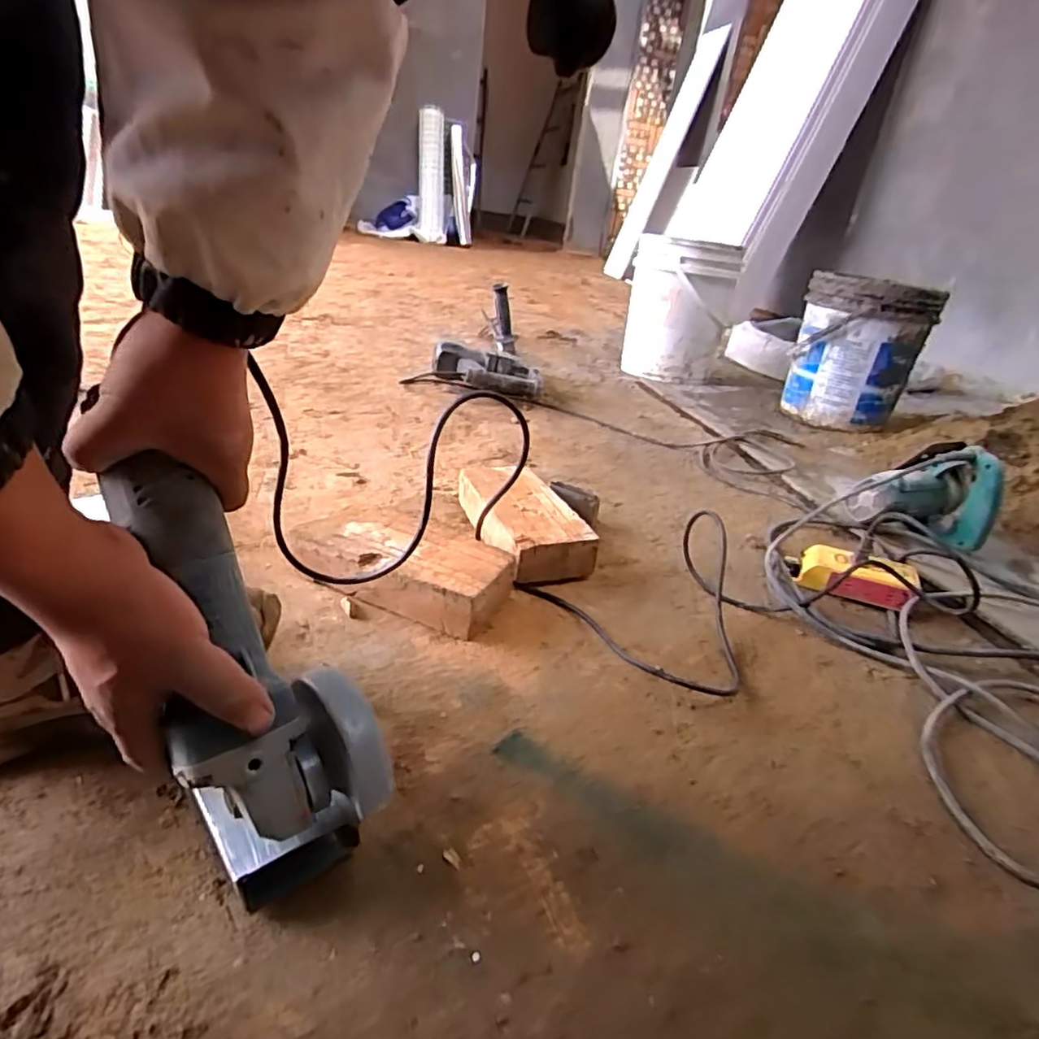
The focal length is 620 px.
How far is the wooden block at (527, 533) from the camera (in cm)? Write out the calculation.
Endpoints: (465, 467), (578, 580)
True size ≈ 21.7 cm
Size in pixels = √((578 - 465)² + (580 - 467)²) = 160 px
Depth = focal length × true size / size in pixels = 620 × 21.7 / 160 = 84.1 cm
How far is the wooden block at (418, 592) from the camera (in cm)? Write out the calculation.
Endpoints: (298, 525), (504, 605)
True size ≈ 25.0 cm
Size in pixels = √((504 - 298)² + (605 - 525)²) = 221 px
Depth = focal length × true size / size in pixels = 620 × 25.0 / 221 = 70.1 cm
